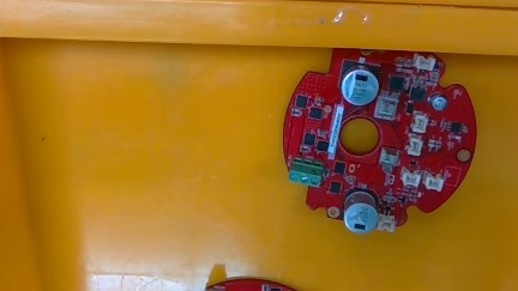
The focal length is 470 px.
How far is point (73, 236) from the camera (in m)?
0.25
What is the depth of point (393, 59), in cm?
21.4
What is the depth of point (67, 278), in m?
0.26
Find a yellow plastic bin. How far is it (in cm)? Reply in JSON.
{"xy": [144, 89], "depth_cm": 22.7}
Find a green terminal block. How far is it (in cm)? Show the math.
Pixel: (300, 171)
Edge pixels: (291, 169), (321, 176)
Size in pixels = sqrt((321 - 291)**2 + (176 - 169)**2) = 31 px
Real size ~ 1.5 cm
Depth = focal length * real size / size in pixels = 470 * 1.5 / 31 = 22.7 cm
